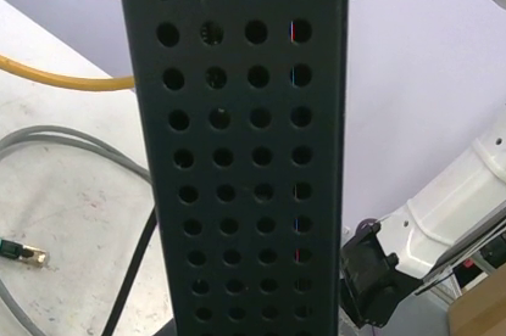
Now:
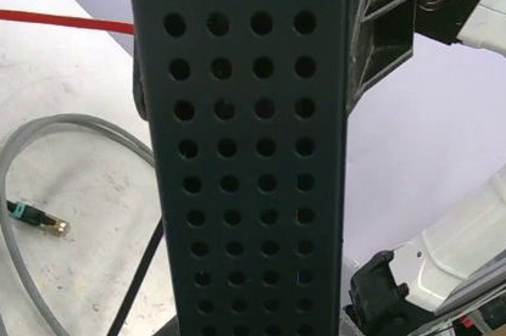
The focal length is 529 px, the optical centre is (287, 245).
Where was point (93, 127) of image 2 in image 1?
[59, 140]
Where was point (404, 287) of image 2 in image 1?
[393, 257]
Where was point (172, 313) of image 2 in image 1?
[168, 319]
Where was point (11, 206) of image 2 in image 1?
out of view
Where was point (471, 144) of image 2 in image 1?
[443, 95]
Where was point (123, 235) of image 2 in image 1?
[106, 252]
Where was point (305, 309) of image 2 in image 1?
on the gripper
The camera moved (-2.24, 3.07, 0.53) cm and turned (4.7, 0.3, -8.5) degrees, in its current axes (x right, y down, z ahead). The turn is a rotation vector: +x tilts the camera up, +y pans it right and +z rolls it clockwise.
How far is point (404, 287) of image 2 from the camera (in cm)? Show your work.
Match in image 1: (393, 257)
Lens distortion: small
With the camera's turn undone = (393, 257) rotated by (-4.7, -0.3, 8.5) degrees = (385, 316)
Shift in y = 316 - 287 = 29 px
Pixels from centre = 316 - 245 = 71 px
Depth = (focal length * move down - pixels from centre * move ahead) / shift = (529 * 3.07 - 71 * 0.53) / 29 = (1624.03 - 37.63) / 29 = 1586.4 / 29 = 54.7 cm
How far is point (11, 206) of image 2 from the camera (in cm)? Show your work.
Match in image 1: out of view, so can't triangulate
Estimated depth ~ 39.5 cm
